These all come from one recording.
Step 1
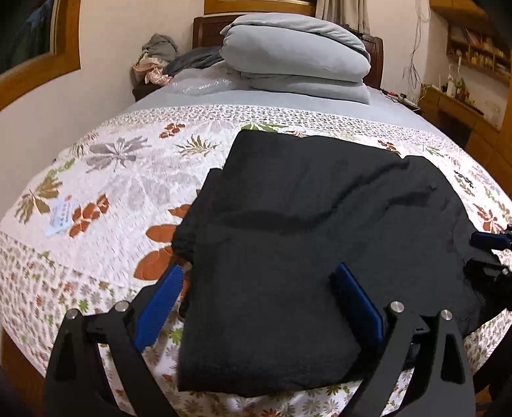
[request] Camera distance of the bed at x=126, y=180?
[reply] 265 mm
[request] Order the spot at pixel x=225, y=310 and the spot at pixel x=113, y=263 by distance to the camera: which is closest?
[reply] the spot at pixel x=225, y=310
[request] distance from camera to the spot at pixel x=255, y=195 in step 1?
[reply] 138 mm
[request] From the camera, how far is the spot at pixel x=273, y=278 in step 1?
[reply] 101 mm
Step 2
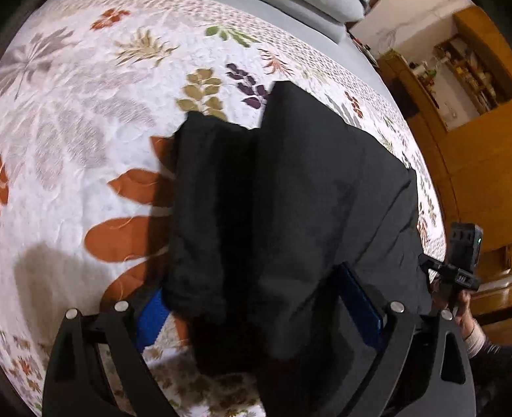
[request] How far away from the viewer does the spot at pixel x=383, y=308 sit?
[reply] 69 mm
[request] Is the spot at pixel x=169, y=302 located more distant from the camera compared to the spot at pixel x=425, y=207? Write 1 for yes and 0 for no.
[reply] 0
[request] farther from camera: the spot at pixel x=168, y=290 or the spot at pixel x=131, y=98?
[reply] the spot at pixel x=131, y=98
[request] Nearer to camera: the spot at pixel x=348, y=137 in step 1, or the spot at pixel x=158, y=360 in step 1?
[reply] the spot at pixel x=158, y=360 in step 1
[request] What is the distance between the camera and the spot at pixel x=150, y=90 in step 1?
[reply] 1304 mm
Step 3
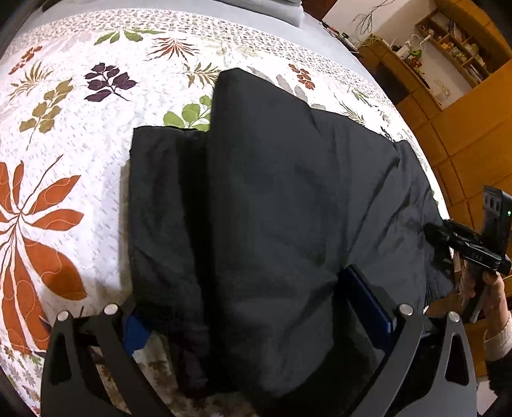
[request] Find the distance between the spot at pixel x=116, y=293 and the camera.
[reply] 93 mm
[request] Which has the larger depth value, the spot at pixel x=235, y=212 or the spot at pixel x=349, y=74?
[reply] the spot at pixel x=349, y=74
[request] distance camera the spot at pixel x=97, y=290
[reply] 86 mm
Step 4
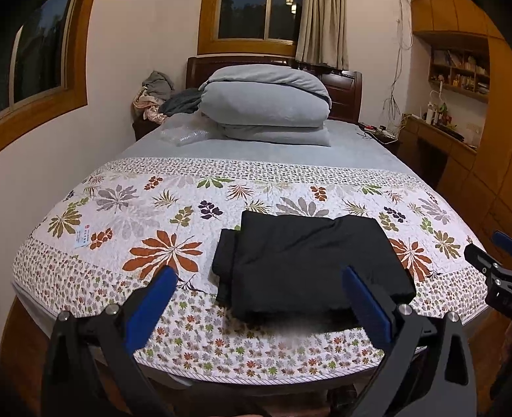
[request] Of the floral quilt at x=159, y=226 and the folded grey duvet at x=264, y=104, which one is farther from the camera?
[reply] the folded grey duvet
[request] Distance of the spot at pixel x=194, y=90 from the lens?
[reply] 1583 mm
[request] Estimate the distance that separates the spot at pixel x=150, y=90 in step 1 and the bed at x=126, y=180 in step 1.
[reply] 1559 mm
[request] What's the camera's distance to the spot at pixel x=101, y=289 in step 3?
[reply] 88 mm
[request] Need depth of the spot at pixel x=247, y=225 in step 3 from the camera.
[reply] 77 mm
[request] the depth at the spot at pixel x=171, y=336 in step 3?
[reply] 79 mm
